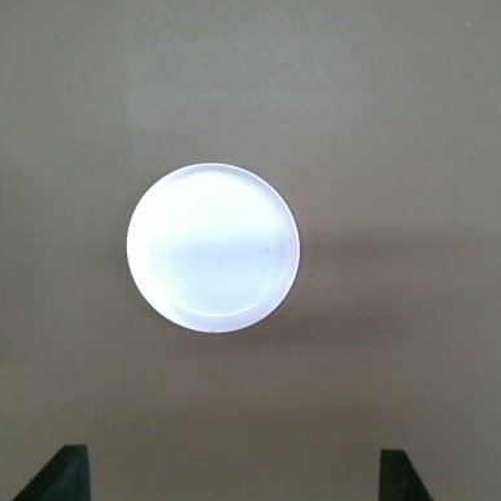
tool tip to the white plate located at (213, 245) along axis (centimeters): 39
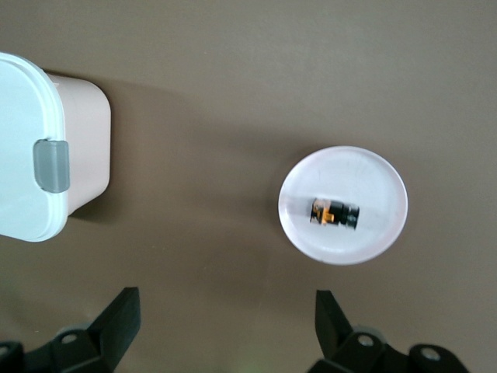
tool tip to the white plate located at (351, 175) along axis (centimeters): 29
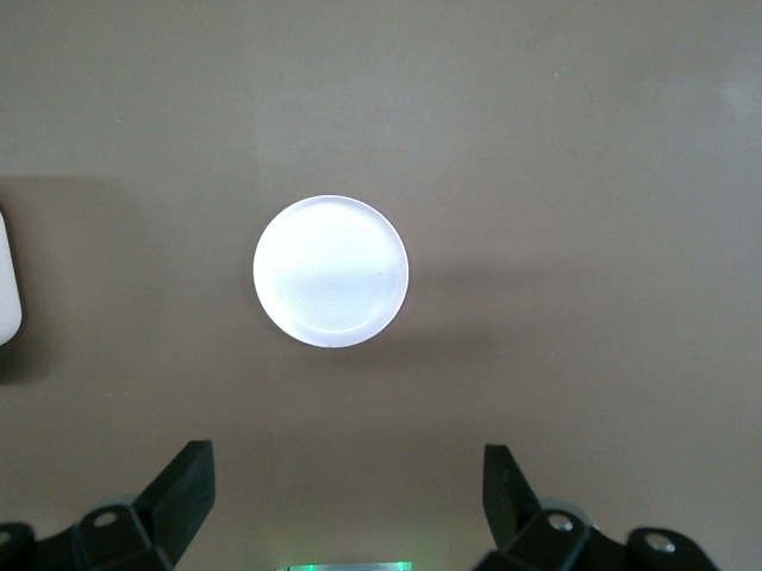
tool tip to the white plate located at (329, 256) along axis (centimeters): 41
